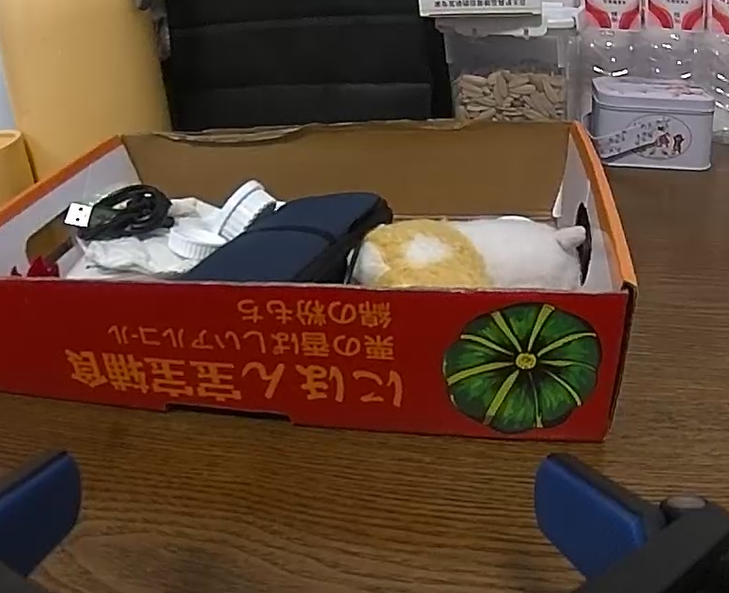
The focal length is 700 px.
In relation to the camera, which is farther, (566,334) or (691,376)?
(691,376)

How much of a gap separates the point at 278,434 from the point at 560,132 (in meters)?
0.27

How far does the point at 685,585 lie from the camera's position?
0.240 feet

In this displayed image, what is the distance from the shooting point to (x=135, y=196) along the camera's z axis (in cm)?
36.9

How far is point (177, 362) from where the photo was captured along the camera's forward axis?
0.944 feet

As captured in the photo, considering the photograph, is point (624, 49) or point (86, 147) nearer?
point (86, 147)

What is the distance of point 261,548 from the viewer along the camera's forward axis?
23.7cm

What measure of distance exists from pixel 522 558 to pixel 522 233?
16.6 centimetres

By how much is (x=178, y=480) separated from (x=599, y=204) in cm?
22.4

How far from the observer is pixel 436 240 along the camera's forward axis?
1.032 ft

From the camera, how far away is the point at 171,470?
27.5cm

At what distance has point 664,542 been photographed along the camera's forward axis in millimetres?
78

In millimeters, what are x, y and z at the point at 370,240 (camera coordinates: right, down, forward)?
(3, -26, 317)

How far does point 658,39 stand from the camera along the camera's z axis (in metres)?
0.58

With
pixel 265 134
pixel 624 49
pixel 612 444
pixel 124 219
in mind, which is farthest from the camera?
pixel 624 49

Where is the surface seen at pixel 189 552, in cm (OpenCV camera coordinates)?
(-6.2, 9.3, 23.6)

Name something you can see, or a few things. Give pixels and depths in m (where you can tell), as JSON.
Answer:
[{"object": "coiled black USB cable", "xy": [125, 211]}, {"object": "tin", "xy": [651, 127], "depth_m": 0.540}, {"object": "navy pouch", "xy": [299, 235], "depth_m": 0.324}, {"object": "yellow-and-white plush toy", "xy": [468, 254], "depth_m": 0.312}, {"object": "shallow red cardboard box", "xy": [289, 357], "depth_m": 0.275}]

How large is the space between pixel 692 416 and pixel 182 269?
0.25 m
